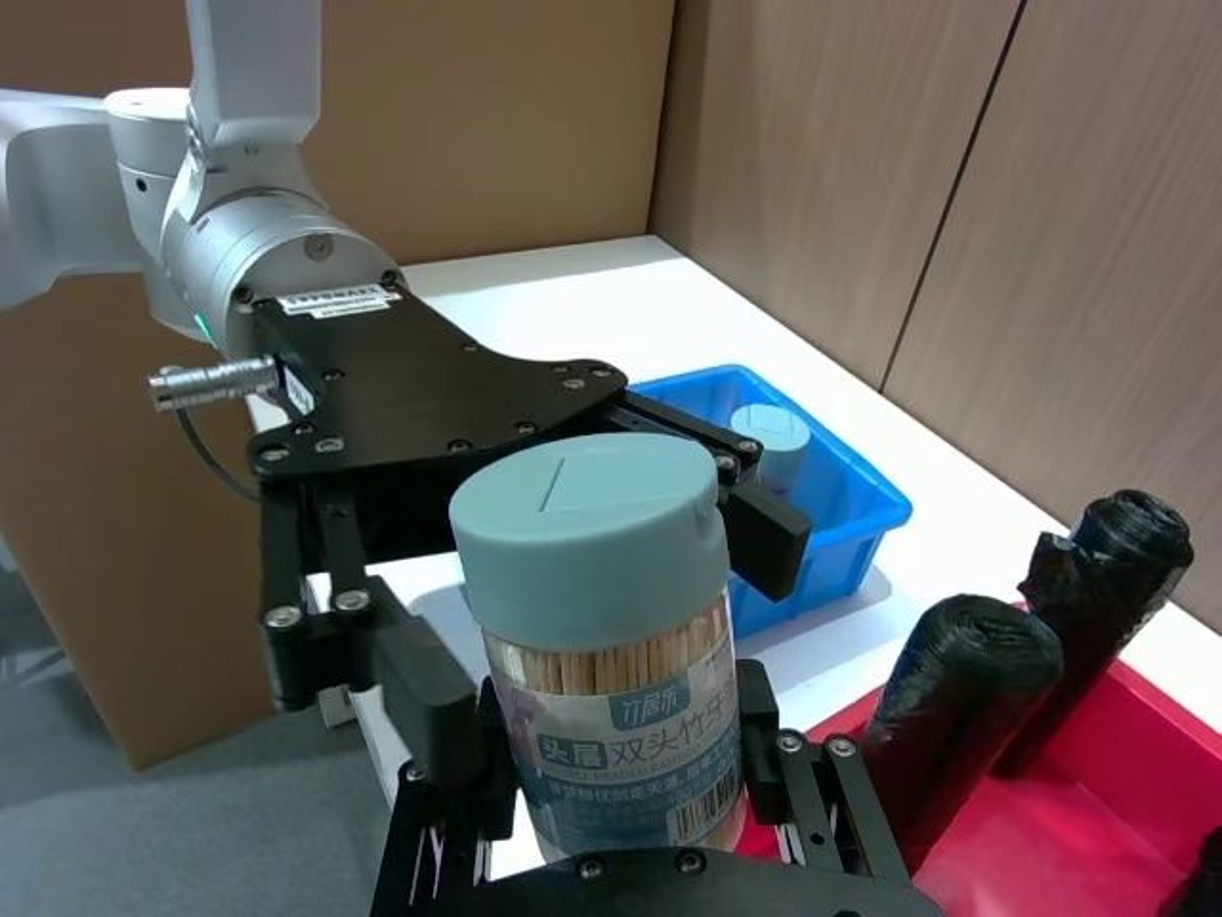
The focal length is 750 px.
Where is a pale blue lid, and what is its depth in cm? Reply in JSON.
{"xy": [587, 535], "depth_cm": 10.8}
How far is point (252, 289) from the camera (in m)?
0.204
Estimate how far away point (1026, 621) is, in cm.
24.1
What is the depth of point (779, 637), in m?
0.442
